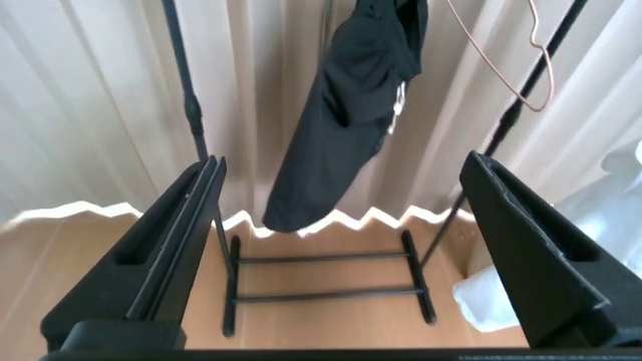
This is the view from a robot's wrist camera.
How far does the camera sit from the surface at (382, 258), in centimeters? 144
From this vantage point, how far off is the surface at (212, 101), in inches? 41
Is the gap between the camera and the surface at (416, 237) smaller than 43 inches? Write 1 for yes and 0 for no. 0
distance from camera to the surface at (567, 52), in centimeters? 97
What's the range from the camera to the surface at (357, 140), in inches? 27
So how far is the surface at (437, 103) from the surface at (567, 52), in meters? 0.39
